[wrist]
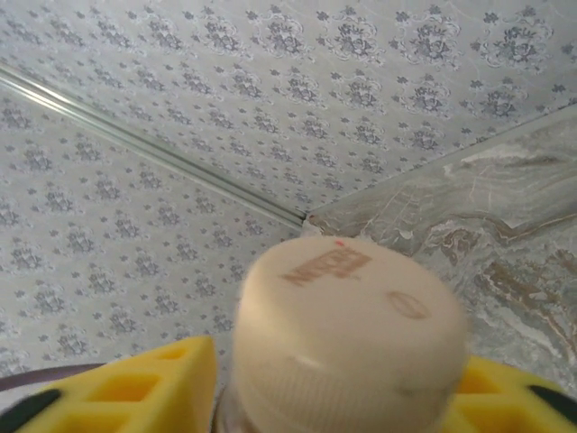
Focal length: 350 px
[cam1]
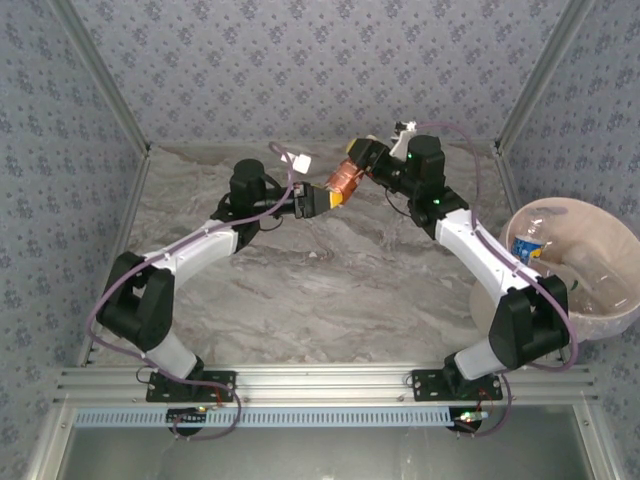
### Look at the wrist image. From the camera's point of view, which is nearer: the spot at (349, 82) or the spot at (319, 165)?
The spot at (349, 82) is nearer.

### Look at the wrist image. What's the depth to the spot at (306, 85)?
Somewhere near 50 cm.

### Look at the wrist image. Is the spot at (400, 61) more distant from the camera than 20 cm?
yep

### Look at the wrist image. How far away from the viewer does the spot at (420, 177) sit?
The depth is 56 cm.

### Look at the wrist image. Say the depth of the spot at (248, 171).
The camera is 78 cm from the spot at (248, 171).

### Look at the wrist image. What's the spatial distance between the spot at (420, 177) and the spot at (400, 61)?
Best guess: 20 cm.

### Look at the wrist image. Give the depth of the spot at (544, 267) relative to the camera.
About 35 cm.

